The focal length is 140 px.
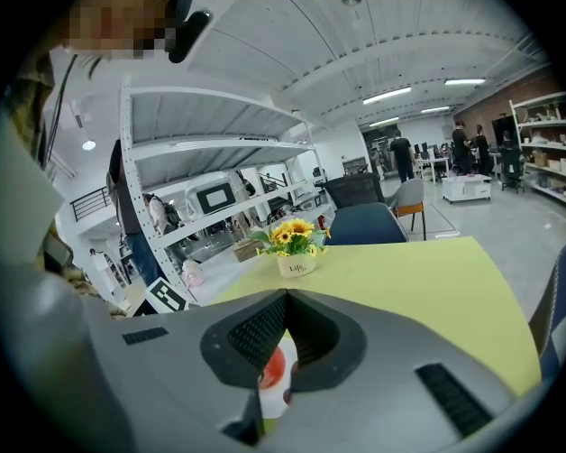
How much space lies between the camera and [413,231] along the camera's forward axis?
151.6cm

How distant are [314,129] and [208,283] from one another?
598.6 cm

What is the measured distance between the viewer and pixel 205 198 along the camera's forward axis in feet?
2.56

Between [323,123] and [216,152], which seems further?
[323,123]

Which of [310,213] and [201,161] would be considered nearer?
[201,161]

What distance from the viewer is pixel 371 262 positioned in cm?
35.8

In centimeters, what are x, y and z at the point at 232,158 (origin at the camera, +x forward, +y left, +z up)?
(116.7, 47.4, 64.0)

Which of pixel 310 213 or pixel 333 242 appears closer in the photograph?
pixel 333 242

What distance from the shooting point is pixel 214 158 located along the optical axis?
0.97 m

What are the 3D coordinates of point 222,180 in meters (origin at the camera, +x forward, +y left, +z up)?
(0.836, 0.404, 0.306)

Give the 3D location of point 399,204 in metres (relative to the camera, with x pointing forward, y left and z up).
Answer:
(1.108, -1.173, 0.218)

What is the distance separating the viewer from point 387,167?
4501 millimetres

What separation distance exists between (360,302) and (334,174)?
562.4 cm

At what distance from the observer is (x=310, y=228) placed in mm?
388

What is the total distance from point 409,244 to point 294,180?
2.05 m

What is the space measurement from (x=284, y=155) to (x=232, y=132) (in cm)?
70.6

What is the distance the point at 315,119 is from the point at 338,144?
143.9cm

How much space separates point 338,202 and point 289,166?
127.3cm

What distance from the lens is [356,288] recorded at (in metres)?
0.30

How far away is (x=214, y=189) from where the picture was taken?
81.0 centimetres

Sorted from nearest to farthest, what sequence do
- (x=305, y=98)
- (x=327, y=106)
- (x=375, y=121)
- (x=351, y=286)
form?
(x=351, y=286) < (x=305, y=98) < (x=327, y=106) < (x=375, y=121)

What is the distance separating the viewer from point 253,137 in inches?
66.62

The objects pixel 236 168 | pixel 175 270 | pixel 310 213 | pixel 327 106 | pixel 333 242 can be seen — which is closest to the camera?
pixel 175 270
